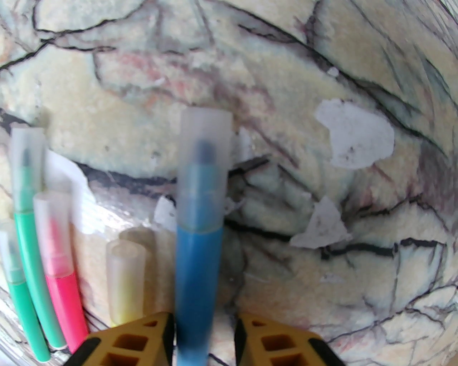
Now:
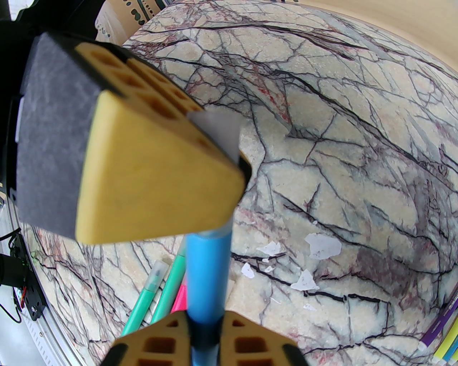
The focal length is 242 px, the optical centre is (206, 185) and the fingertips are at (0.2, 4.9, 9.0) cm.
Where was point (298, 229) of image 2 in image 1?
[294, 87]
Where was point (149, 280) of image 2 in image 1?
[5, 266]
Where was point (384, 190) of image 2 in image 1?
[435, 41]
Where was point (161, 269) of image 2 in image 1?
[13, 239]
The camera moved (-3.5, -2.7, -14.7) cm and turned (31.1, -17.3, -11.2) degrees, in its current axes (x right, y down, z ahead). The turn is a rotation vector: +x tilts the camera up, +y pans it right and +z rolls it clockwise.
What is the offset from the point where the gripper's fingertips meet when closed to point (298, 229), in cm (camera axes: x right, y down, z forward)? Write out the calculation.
In image 1: (294, 87)
Lens distortion: small
Corrected for the turn = (294, 87) rotated by (-31.1, 17.3, 11.2) degrees = (391, 248)
Parallax in x = 391 - 298 = 93 px
Pixels from centre = 391 - 206 = 185 px
Depth = (focal length * move right - pixels from centre * move ahead) / parallax = (242 * (-3.5) - 185 * (-14.7)) / 93 = (-847 - (-2719.5)) / 93 = 1872.5 / 93 = 20.1 cm
Right of the camera ≈ 8.3 cm
Down from the camera ≈ 3.9 cm
From the fingertips = (right, down, depth) - fingertips = (8.3, 3.9, 20.1) - (0.2, 4.9, 9.0) = (8.1, -1.0, 11.1) cm
Would closing now pinch that exact spot? no
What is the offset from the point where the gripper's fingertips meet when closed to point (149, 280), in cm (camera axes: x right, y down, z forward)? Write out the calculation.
In image 1: (5, 266)
Lens distortion: too large to triangulate
Depth ≈ 23.6 cm
Right of the camera ≈ -6.0 cm
Down from the camera ≈ 10.1 cm
From the fingertips = (right, down, depth) - fingertips = (-6.0, 10.1, 23.6) - (0.2, 4.9, 9.0) = (-6.2, 5.2, 14.6) cm
Would closing now pinch that exact spot? no
